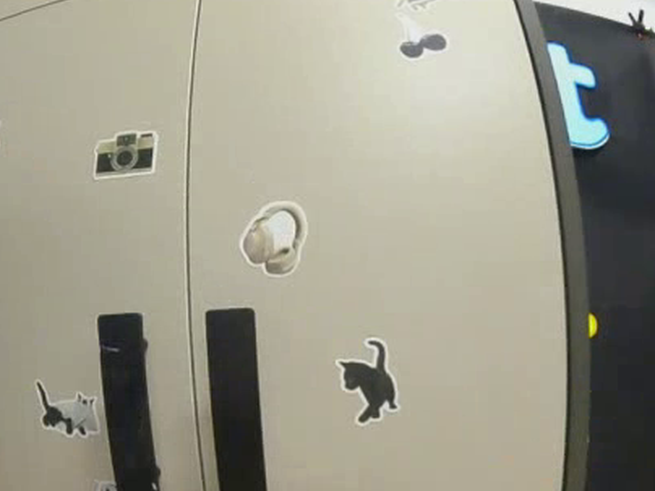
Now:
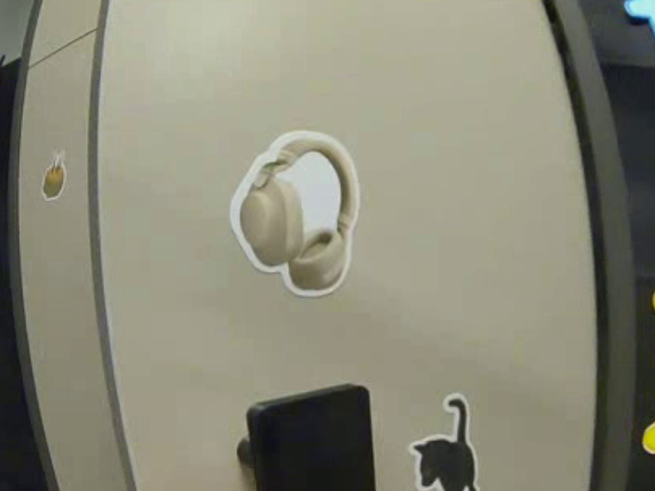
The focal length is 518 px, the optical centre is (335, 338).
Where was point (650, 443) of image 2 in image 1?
hidden
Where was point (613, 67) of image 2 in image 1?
hidden
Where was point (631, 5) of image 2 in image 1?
hidden
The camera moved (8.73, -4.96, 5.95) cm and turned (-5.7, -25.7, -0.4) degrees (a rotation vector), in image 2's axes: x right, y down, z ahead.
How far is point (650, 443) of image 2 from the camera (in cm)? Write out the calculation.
Match in image 1: hidden, so can't triangulate
Depth by eye ≈ 62.1 cm
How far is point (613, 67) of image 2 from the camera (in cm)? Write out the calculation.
Match in image 1: hidden, so can't triangulate
Depth by eye ≈ 57.2 cm
